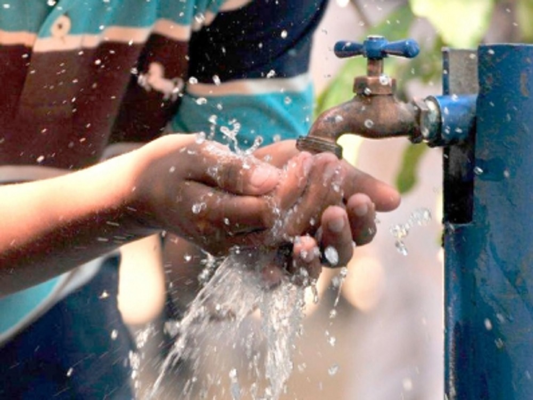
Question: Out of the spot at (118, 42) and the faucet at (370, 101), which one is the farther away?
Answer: Looks like the spot at (118, 42).

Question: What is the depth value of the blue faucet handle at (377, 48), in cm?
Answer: Estimated at 114.1 cm.

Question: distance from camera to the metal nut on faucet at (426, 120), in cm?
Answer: Looks like 113.6 cm.

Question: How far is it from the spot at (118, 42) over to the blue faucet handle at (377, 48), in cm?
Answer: About 34.1 cm.

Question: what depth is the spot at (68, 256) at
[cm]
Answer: 127.0 cm.

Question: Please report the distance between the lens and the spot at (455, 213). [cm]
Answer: The camera is 115.9 cm from the spot at (455, 213).

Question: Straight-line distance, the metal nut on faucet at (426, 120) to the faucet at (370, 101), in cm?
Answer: Looks like 3.8 cm.

